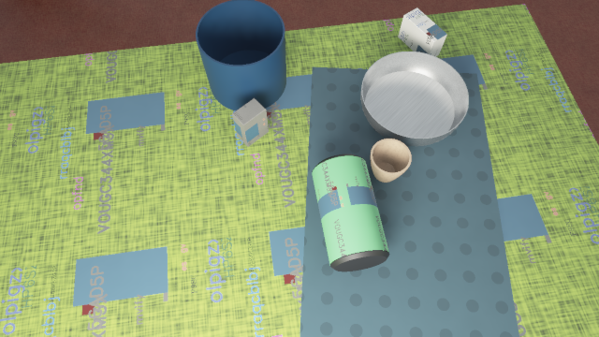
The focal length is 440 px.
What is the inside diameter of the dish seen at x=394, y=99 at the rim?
13.7 centimeters

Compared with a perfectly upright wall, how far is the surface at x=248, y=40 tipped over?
0°

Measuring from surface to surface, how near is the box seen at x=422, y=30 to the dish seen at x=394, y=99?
1.9 centimeters

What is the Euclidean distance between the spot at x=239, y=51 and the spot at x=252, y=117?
16.0 centimeters

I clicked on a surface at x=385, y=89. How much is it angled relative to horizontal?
0°

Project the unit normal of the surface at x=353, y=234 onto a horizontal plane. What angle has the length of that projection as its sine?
11°

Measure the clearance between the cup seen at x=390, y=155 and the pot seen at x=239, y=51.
15.5 centimeters

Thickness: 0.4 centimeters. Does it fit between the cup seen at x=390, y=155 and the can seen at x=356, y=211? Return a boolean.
true

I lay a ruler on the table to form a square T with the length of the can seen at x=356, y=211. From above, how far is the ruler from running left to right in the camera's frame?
9°

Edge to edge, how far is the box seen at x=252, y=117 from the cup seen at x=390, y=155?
13.8 centimeters

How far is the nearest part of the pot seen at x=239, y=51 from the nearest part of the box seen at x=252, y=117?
1.6 centimeters

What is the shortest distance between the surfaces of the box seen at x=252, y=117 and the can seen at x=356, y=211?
9.4 centimeters

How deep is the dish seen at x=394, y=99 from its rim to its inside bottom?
3.2 centimeters

